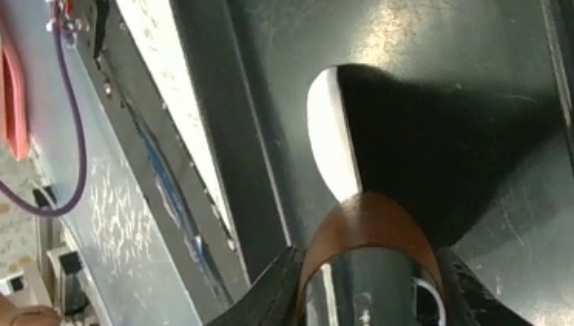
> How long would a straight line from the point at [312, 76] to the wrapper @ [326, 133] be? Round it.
roughly 4 cm
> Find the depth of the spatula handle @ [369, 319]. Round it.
roughly 10 cm
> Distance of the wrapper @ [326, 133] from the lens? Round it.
roughly 27 cm
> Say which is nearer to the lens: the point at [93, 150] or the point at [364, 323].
the point at [364, 323]
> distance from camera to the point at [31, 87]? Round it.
roughly 90 cm
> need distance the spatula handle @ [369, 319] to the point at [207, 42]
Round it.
roughly 27 cm
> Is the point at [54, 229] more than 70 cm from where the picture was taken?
yes
